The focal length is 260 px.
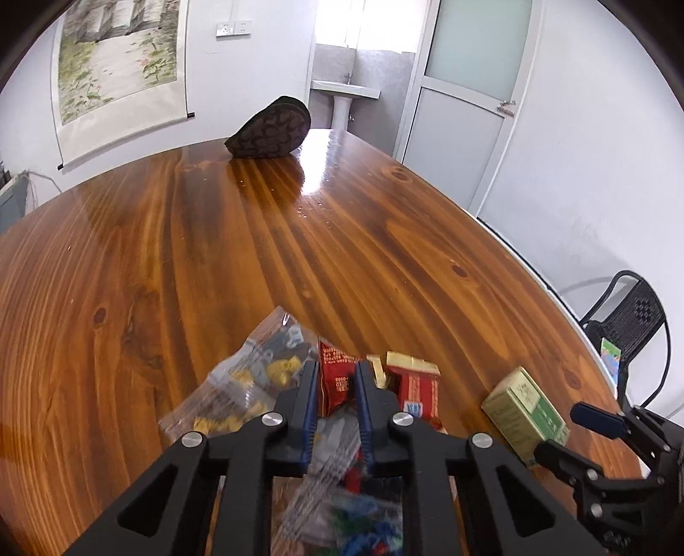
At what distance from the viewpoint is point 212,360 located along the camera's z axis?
156mm

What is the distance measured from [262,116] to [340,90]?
2.024 meters

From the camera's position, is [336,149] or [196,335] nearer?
[196,335]

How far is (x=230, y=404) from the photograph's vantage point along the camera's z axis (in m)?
0.132

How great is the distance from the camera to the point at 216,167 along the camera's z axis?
1.115ft

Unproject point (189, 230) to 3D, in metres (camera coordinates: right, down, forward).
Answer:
(-0.152, -0.071, 0.236)

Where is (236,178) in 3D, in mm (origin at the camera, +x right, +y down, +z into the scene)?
(-138, -167, 318)

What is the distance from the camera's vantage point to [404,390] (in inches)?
5.43

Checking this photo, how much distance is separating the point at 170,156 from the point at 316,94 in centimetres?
208.2

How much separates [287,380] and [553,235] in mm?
1514

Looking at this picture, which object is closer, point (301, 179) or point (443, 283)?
point (443, 283)

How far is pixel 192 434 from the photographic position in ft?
0.208

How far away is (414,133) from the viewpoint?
1558 millimetres

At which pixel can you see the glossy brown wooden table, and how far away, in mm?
(214, 240), 230 mm

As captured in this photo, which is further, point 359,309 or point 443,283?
point 443,283

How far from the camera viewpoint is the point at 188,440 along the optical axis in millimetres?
61

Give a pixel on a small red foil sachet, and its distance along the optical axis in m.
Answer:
(337, 383), 0.119 m

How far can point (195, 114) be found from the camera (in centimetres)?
92.9

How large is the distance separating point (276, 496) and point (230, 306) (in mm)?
133
